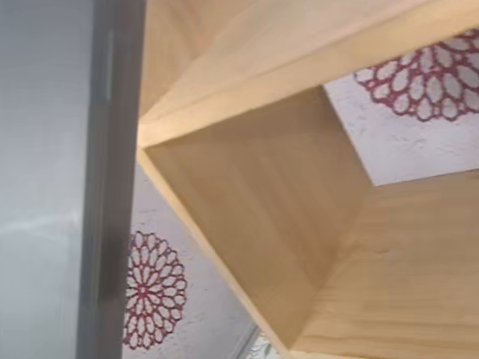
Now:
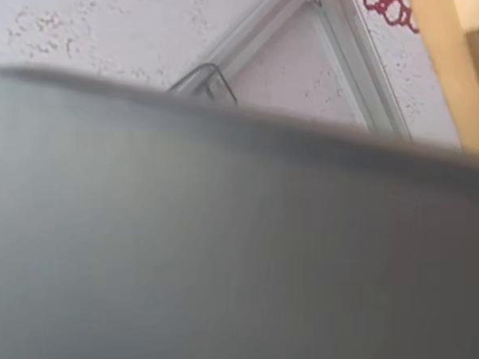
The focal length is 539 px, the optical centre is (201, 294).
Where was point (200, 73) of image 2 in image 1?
hidden
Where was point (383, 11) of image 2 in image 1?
hidden
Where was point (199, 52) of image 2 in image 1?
hidden
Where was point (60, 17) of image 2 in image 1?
out of view
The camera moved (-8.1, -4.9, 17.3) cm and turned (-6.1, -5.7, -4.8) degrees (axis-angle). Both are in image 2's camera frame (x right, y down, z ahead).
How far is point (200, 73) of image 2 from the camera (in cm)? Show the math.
Match in image 1: hidden, so can't triangulate
Depth ≈ 54.6 cm
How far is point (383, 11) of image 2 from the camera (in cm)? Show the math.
Match in image 1: hidden, so can't triangulate
Depth ≈ 61.9 cm
